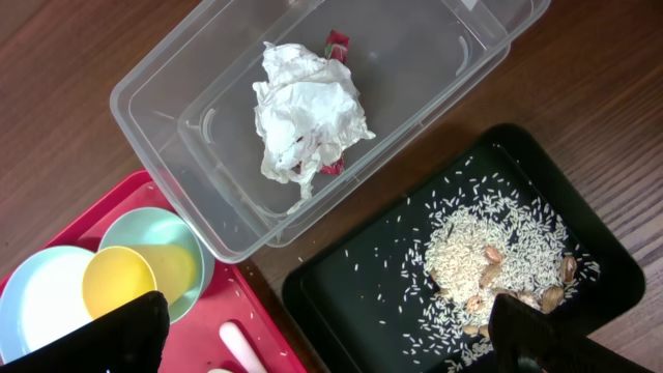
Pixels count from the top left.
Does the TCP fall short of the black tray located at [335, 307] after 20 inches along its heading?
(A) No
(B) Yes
A

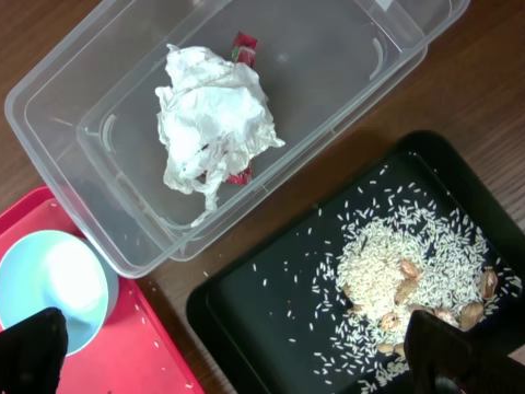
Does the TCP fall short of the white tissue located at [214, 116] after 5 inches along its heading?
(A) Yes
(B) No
A

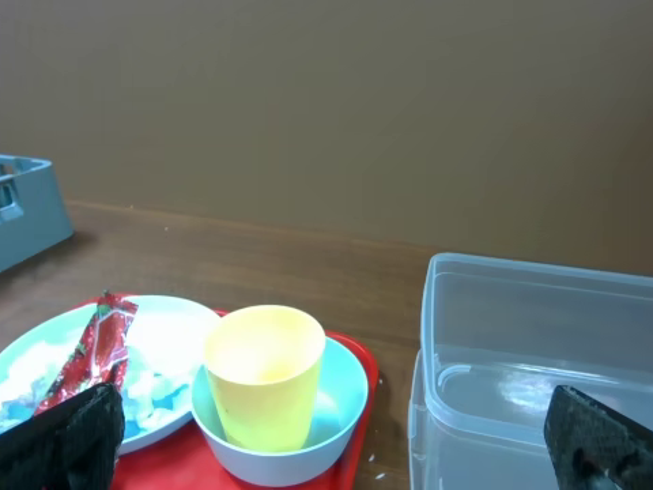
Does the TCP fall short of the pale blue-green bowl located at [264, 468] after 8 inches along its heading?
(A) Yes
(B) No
B

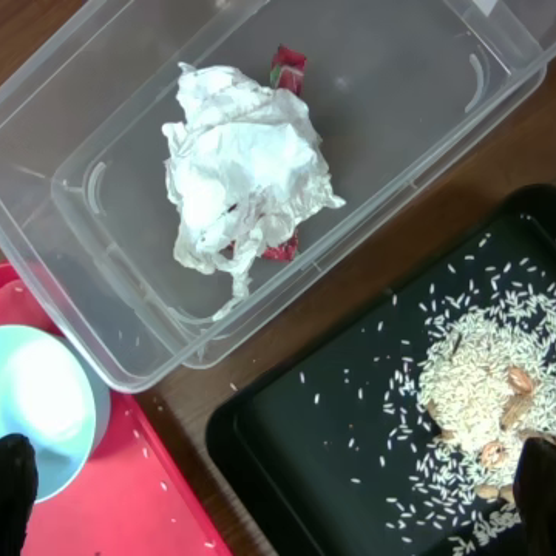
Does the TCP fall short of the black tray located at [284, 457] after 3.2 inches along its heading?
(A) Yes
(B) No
A

